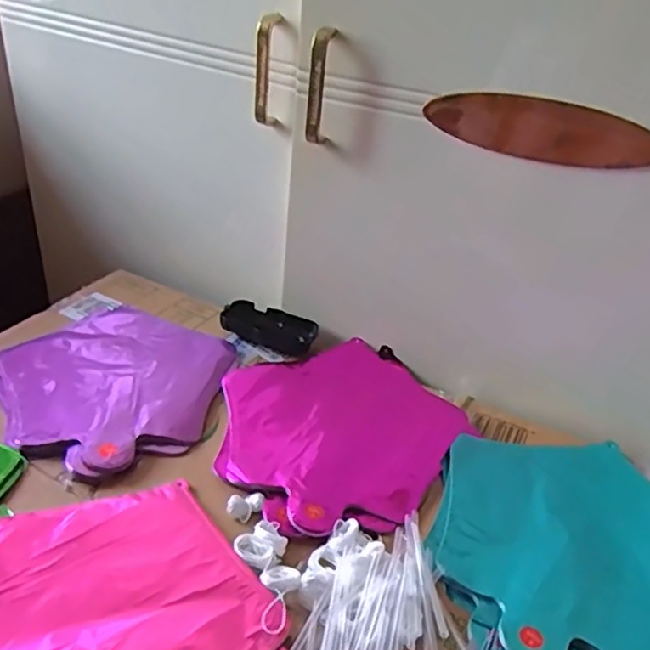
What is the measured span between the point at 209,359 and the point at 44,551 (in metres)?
0.27

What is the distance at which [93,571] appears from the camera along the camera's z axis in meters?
0.45

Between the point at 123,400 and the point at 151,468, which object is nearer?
the point at 151,468

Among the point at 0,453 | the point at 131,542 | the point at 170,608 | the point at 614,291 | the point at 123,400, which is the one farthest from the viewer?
the point at 614,291

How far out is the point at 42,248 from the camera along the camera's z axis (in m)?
1.08

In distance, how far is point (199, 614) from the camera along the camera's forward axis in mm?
430

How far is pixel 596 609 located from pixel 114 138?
921 millimetres

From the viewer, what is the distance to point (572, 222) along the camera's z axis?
0.67 meters

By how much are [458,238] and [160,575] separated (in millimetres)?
451

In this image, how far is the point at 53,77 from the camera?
36.33 inches

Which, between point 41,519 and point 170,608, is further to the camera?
point 41,519

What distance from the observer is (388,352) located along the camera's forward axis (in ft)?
2.44

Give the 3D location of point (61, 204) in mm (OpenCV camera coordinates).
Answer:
(-446, -204, 1072)

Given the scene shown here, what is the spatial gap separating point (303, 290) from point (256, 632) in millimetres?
409

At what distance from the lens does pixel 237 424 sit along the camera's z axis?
0.61 m

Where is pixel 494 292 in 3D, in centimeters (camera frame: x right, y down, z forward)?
(18.2, -3.4, 70.4)

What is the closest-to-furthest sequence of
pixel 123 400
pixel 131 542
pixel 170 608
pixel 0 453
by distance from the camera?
1. pixel 170 608
2. pixel 131 542
3. pixel 0 453
4. pixel 123 400

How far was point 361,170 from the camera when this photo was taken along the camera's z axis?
26.69 inches

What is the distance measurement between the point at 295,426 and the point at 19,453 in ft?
0.82

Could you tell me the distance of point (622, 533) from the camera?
541 millimetres

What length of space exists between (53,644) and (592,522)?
43.2 centimetres

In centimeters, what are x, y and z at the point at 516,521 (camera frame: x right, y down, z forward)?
(16.1, 16.6, 54.3)

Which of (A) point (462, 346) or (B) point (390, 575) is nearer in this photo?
(B) point (390, 575)
